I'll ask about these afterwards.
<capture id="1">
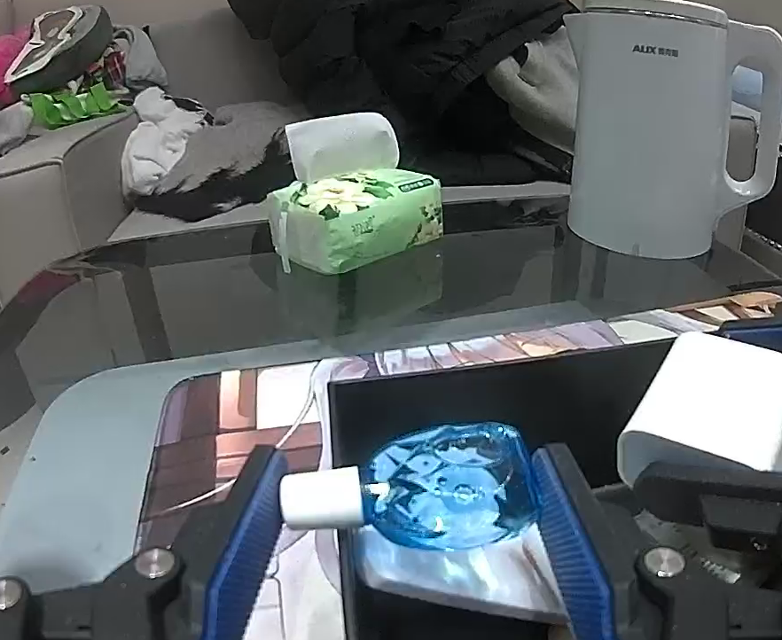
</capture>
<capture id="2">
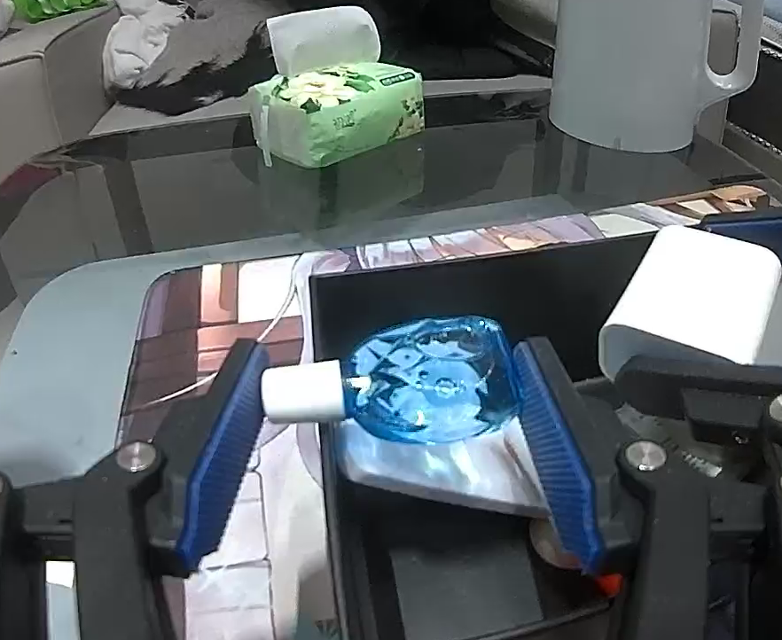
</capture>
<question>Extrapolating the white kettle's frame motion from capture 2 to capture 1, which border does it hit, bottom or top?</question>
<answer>bottom</answer>
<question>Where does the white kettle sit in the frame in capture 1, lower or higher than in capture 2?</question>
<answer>lower</answer>
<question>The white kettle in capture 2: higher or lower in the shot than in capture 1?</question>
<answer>higher</answer>
